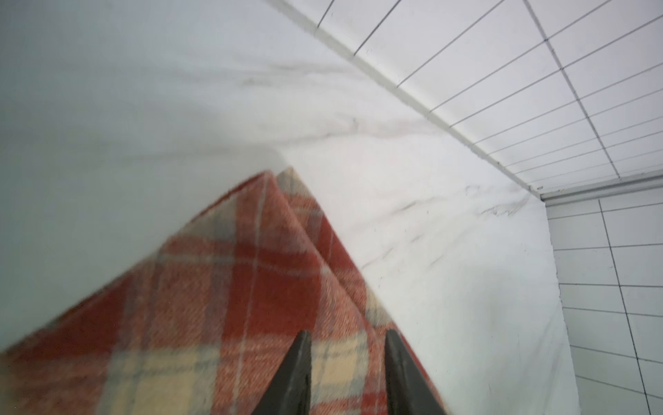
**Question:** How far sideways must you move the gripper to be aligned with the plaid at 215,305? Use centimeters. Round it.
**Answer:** Roughly 7 centimeters left for the plaid at 215,305.

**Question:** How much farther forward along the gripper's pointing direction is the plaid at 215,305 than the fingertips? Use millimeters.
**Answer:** Estimated 33 millimeters.

